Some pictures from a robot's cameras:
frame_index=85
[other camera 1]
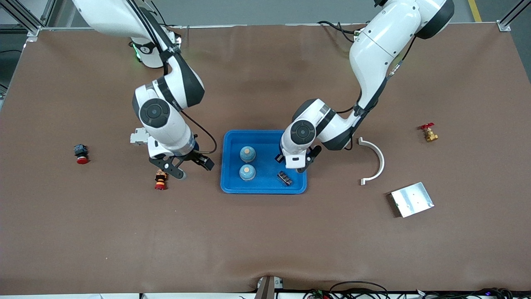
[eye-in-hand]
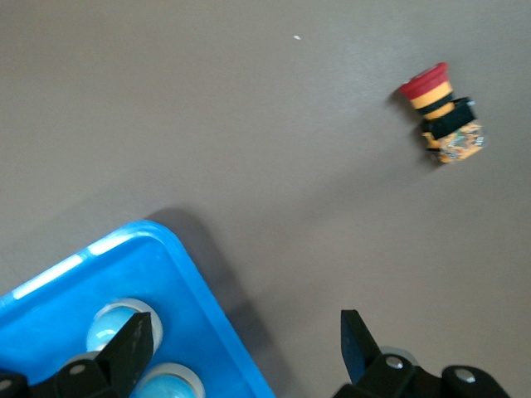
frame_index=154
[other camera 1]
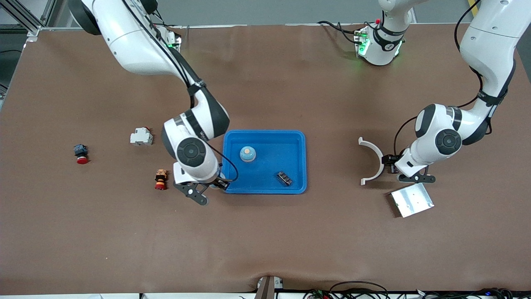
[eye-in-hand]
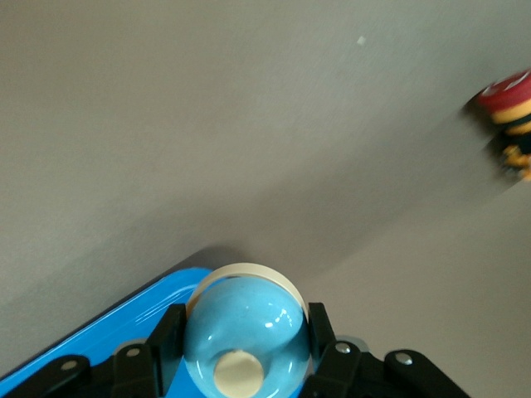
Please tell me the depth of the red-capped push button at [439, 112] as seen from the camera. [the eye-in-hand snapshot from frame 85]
0.258 m
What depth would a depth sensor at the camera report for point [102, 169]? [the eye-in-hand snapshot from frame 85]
0.299 m
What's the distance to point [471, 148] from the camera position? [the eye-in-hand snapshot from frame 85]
0.258 m
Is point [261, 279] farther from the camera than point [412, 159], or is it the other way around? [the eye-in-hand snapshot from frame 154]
point [412, 159]
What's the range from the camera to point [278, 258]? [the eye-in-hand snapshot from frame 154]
0.256 m
